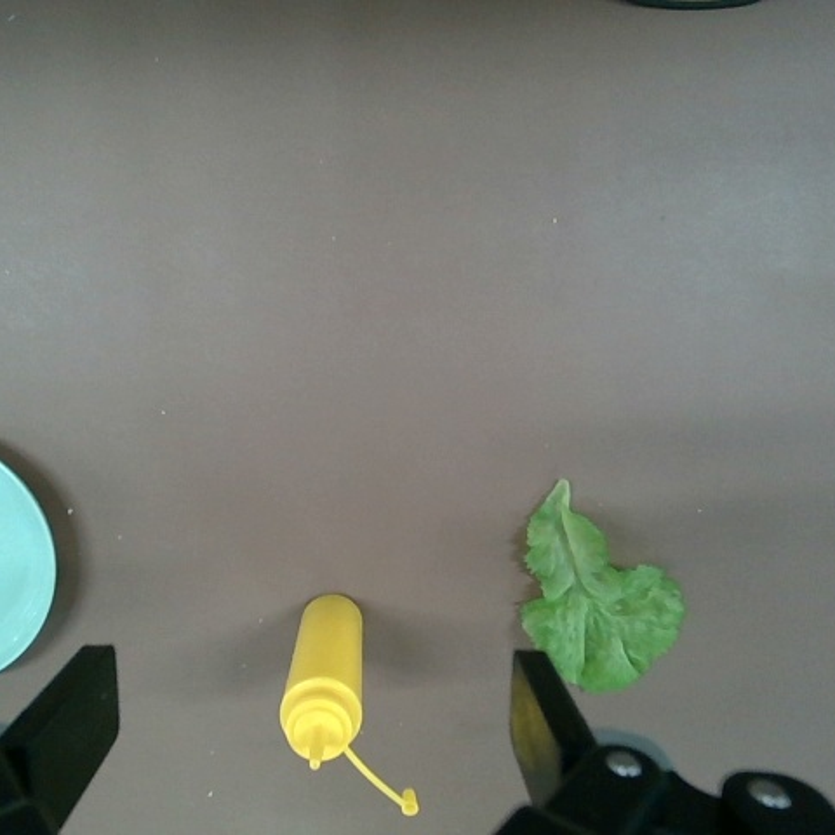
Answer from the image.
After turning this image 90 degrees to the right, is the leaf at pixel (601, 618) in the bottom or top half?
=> bottom
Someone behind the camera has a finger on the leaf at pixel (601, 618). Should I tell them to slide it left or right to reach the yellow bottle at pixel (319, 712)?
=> left
